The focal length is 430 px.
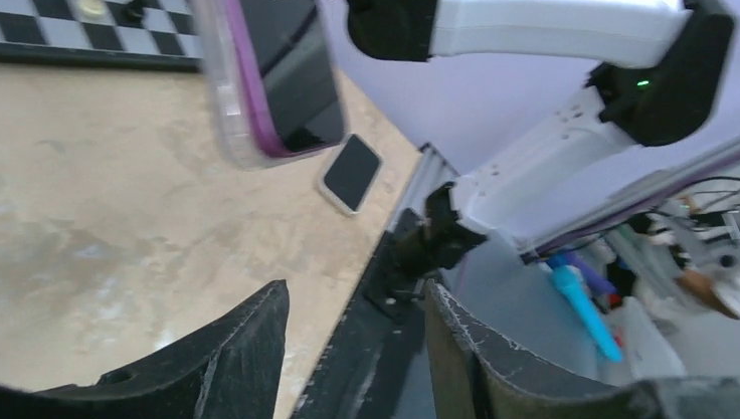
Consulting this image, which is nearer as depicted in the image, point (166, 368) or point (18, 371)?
point (166, 368)

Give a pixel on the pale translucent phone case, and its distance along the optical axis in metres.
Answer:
(216, 84), 0.137 metres

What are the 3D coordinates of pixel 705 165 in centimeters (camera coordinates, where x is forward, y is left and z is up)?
(65.9, -52.5, 6.9)

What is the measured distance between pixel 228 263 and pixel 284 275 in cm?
6.7

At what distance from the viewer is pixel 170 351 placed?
0.284ft

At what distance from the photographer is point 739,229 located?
57.9 centimetres

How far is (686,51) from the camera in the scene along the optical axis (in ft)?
1.02

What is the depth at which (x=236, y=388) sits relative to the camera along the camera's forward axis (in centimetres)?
9.0

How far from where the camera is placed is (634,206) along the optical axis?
73.7 cm

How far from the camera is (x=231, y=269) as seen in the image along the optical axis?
45.9 cm

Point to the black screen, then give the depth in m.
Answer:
(282, 54), 0.155 m

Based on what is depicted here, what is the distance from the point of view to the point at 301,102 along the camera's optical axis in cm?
16.4

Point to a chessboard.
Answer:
[7,14]

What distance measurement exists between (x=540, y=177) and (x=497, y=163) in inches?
2.04

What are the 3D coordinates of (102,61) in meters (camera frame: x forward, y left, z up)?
(0.459, 0.282, 0.155)

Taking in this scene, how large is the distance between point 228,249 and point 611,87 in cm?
40.9

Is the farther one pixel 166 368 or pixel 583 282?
pixel 583 282

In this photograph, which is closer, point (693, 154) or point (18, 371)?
point (18, 371)

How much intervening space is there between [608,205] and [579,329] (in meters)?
0.29

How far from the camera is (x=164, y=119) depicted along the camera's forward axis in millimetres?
493
